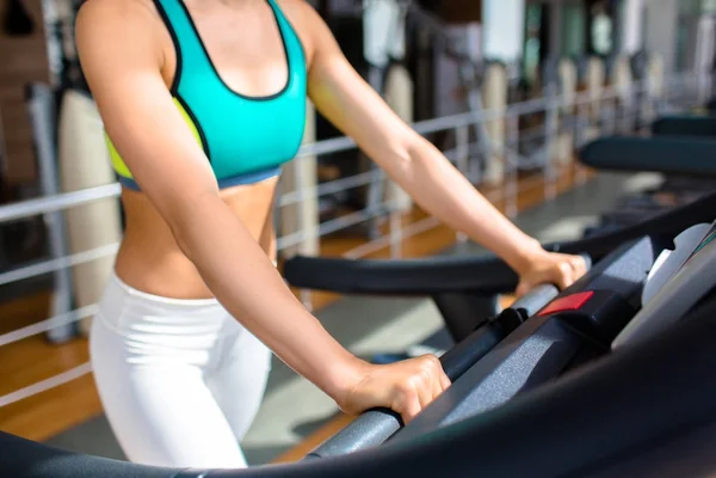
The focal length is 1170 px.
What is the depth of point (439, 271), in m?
2.312
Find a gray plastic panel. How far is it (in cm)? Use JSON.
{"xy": [531, 350], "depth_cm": 154.2}
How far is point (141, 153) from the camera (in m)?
1.670
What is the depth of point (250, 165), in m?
1.953
